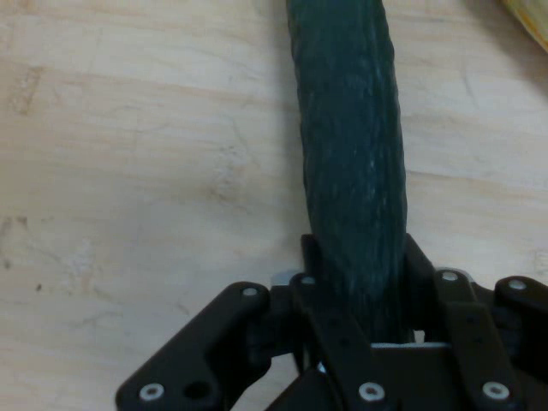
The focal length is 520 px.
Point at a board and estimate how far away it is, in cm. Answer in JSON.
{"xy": [129, 171], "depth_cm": 21.8}
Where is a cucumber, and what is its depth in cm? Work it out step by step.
Pixel: (346, 145)
Opposite edges: (303, 175), (404, 165)
Span in the image = √((404 - 303)² + (175 - 165)²) = 101 px
Real span ≈ 3.4 cm
Depth = focal length · real span / span in the image = 520 · 3.4 / 101 = 17.5 cm
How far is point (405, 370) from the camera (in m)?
0.11
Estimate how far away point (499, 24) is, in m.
0.23
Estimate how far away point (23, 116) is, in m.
0.23
